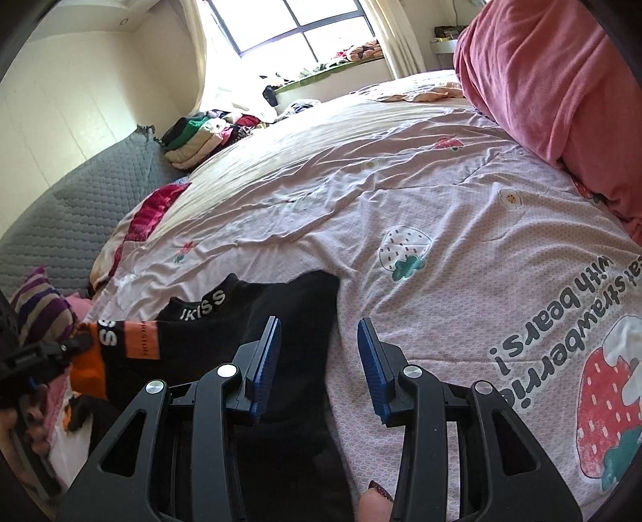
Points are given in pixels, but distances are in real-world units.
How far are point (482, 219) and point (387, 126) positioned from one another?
0.46 metres

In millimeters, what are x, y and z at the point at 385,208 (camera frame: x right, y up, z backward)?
(87, 71, -307)

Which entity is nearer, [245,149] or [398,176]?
[398,176]

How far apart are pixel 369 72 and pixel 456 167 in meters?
2.62

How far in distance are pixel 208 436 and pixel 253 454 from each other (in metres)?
0.15

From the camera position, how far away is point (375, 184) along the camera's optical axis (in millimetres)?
352

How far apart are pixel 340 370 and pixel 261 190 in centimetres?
45.8

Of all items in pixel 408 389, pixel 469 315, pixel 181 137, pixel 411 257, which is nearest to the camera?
pixel 408 389

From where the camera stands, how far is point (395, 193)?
12.79 inches

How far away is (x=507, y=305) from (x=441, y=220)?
12.8cm

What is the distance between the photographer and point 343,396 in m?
0.16

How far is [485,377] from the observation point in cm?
12.8

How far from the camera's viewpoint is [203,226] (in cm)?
56.1

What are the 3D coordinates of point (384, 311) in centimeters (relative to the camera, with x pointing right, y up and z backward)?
(5.8, -4.2, -20.8)

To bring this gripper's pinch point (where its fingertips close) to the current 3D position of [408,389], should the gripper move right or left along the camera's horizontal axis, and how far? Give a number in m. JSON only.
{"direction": "right", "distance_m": 0.029}

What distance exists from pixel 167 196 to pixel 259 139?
1.915 feet

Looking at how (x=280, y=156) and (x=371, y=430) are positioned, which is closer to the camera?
(x=371, y=430)

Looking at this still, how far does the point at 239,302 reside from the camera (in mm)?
299

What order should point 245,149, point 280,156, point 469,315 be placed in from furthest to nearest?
point 245,149 > point 280,156 > point 469,315

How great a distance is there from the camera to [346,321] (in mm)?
211

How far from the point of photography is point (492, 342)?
142 millimetres

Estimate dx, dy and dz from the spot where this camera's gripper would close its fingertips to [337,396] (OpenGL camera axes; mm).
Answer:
(13, -62, -35)

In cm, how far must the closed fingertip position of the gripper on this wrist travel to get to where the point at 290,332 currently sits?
10.0

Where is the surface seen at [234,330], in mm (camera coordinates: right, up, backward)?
(-98, -77, -266)

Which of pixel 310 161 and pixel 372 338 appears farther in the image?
pixel 310 161

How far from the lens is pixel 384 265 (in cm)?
24.3

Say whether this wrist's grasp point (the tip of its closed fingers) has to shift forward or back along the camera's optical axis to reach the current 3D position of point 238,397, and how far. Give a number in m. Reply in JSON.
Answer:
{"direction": "back", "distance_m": 0.061}
